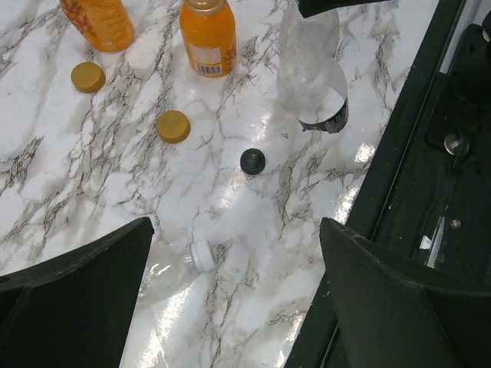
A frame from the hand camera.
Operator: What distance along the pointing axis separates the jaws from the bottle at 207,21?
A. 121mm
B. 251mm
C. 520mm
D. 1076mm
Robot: B
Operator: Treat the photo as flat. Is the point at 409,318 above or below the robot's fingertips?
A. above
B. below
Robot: B
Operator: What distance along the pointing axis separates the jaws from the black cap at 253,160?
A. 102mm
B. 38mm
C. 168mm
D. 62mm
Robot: C
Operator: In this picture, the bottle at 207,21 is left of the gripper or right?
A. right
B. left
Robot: B
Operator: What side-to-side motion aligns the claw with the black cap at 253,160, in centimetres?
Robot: right 1.3cm
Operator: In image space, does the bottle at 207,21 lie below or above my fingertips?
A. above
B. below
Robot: A
